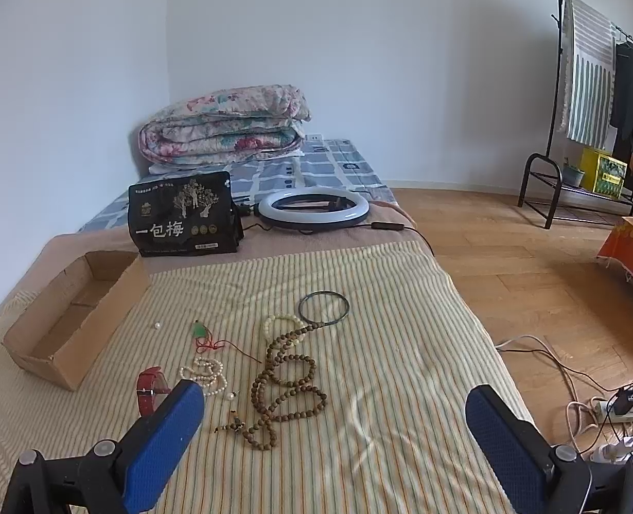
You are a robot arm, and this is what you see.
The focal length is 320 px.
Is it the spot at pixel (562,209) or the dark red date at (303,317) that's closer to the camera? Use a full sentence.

I can't answer that: there isn't a dark red date in the photo.

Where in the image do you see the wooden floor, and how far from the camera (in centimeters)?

(535,268), 110.8 cm

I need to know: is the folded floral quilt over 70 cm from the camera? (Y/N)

Y

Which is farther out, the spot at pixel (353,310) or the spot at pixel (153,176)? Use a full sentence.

Given the spot at pixel (353,310) and the spot at pixel (153,176), the farther one from the lens is the spot at pixel (153,176).

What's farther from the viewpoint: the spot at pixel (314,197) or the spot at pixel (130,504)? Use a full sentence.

Between the spot at pixel (314,197) and the spot at pixel (130,504), the greater distance from the camera belongs to the spot at pixel (314,197).

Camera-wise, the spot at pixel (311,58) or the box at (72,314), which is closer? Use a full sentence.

Looking at the spot at pixel (311,58) and the box at (72,314), the camera sits closer to the box at (72,314).

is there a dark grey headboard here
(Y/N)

N

